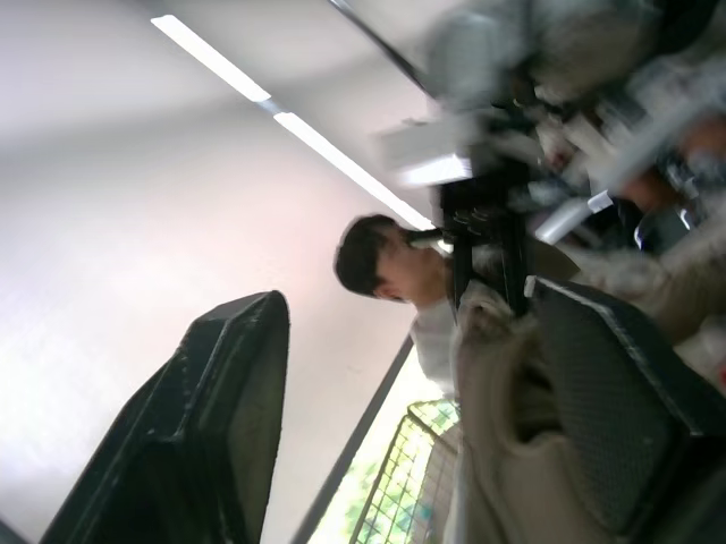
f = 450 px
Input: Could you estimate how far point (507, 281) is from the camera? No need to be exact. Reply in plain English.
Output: Roughly 10 in from the viewpoint.
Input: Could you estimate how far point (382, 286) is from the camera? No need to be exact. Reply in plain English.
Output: Roughly 36 in from the viewpoint.
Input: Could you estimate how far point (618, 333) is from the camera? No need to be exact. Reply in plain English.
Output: Roughly 3 in from the viewpoint.
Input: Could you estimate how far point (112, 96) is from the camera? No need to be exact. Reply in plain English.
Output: Roughly 34 in from the viewpoint.
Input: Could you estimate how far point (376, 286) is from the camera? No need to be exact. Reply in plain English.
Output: Roughly 36 in from the viewpoint.
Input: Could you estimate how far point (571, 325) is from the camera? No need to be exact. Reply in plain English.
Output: Roughly 3 in from the viewpoint.
